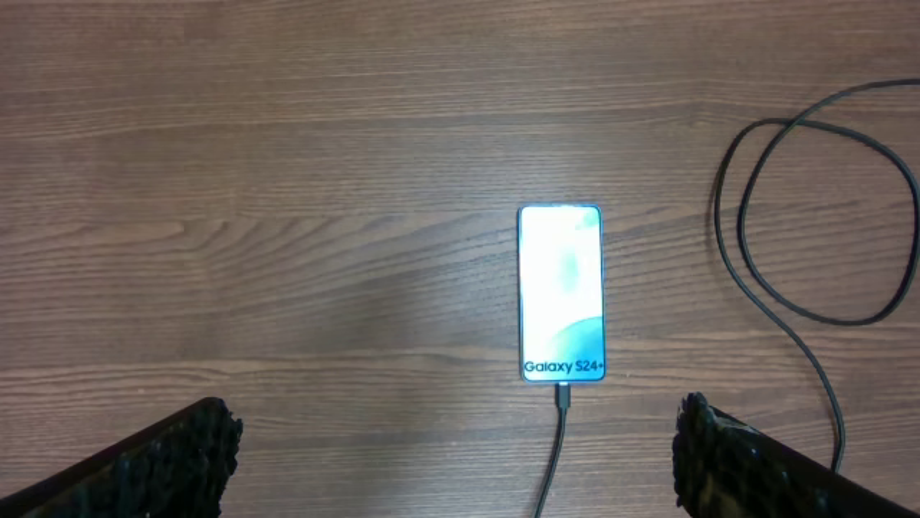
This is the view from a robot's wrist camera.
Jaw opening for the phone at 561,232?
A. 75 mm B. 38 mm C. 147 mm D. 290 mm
A. 75 mm
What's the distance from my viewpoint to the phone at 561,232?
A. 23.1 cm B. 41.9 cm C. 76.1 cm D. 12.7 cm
B. 41.9 cm
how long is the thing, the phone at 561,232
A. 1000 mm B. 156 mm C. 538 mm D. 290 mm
B. 156 mm
